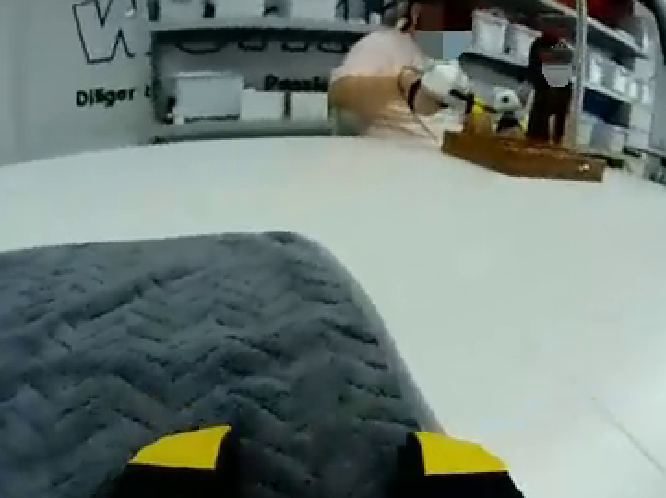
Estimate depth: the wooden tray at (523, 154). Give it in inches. That's 25.5 inches.
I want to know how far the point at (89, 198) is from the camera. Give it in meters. Looks like 0.431 meters.
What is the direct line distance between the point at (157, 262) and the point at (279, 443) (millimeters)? Approximately 176 millimeters.
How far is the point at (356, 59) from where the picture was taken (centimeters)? It's about 110.3 centimeters away.
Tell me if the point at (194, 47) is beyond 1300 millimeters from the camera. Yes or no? Yes.
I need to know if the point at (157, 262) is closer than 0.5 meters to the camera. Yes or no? Yes.
